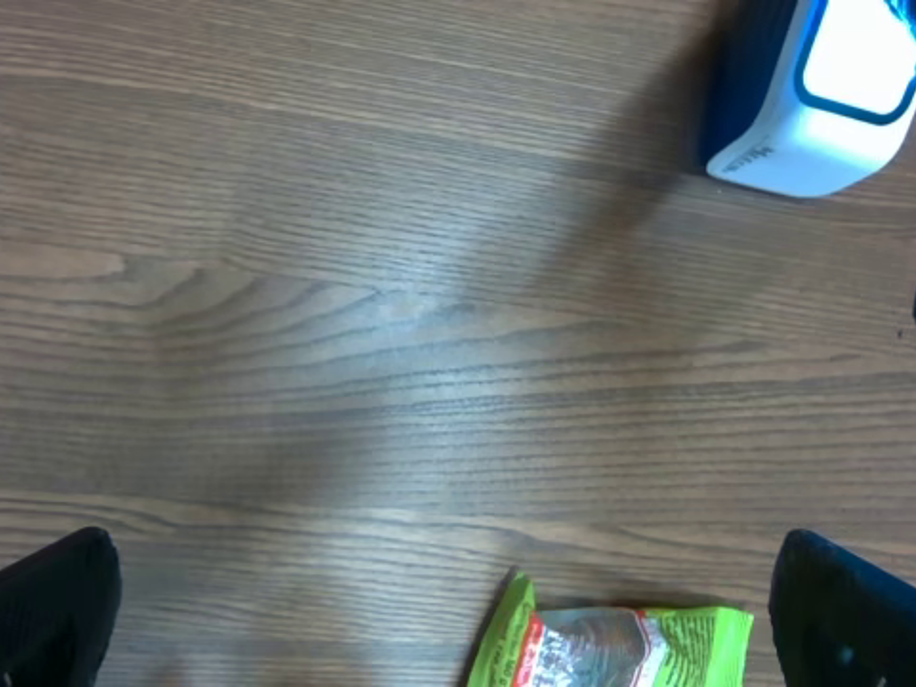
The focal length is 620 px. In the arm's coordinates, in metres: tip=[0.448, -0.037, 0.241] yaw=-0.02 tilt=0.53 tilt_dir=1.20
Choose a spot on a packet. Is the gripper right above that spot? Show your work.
Packet: pixel (588, 647)
Where the gripper would land: (343, 421)
Offset right in the picture ≈ 0.144 m
Offset up in the picture ≈ -0.133 m
Picture right, in the arm's axes = (cos(yaw), sin(yaw)) = (cos(-0.02), sin(-0.02)) = (1.000, -0.020)
Picture up, in the arm's axes = (-sin(yaw), cos(yaw)) = (0.020, 1.000)
Move = offset right × picture right + offset up × picture up = 0.144 × (1.000, -0.020) + (-0.133) × (0.020, 1.000) = (0.141, -0.136) m
New position = tip + move = (0.448, -0.037) + (0.141, -0.136) = (0.589, -0.173) m
Length of the move = √(0.141² + (-0.136)²) = 0.196 m
Lined up (within 0.02 m)? 0.196 ≥ 0.02, so no
